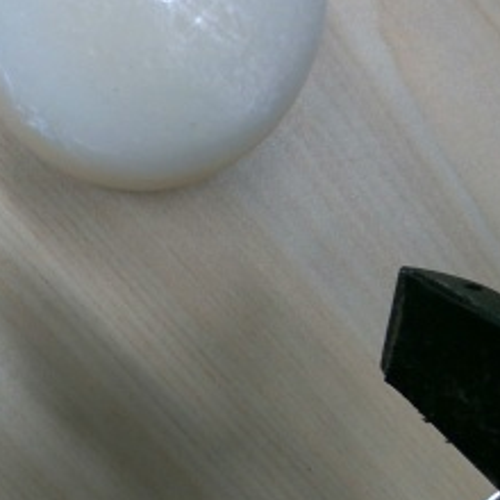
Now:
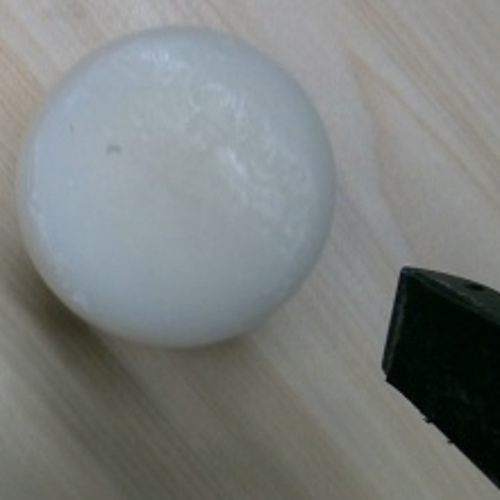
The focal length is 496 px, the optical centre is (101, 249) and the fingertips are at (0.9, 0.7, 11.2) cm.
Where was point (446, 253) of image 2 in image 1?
[453, 103]
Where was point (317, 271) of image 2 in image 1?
[299, 111]
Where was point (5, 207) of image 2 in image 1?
out of view
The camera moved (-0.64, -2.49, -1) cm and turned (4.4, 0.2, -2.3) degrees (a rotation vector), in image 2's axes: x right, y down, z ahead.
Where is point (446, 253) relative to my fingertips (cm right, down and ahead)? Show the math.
In image 1: (453, 103)
Lens distortion: small
Corrected for the turn = (453, 103) rotated by (-4.4, -0.2, 2.3) degrees = (449, 158)
Disparity in y = 158 - 253 = -95 px
Pixels from centre = 158 - 249 = -91 px
Depth = (focal length * move down - pixels from centre * move ahead) / disparity = (496 * (-2.49) - (-91) * (-1)) / (-95) = (-1235.04 - 91) / (-95) = -1326.04 / (-95) = 14.0 cm
Right of the camera ~ 9.9 cm
Down from the camera ~ 0.1 cm
From the fingertips = (right, down, depth) - fingertips = (9.9, 0.1, 14.0) - (0.9, 0.7, 11.2) = (9.0, -0.6, 2.8) cm
Between the fingers? no
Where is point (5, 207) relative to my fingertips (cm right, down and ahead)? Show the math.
In image 1: out of view, so can't triangulate
Estimated depth ~ 13.1 cm
Right of the camera = (x - centre x) * depth / focal length = (5 - 101) * 13.1 / 496 = -2.5 cm
Down from the camera = (y - centre y) * depth / focal length = (207 - 249) * 13.1 / 496 = -1.1 cm
From the fingertips = (right, down, depth) - fingertips = (-2.5, -1.1, 13.1) - (0.9, 0.7, 11.2) = (-3.4, -1.8, 1.9) cm
Between the fingers? no
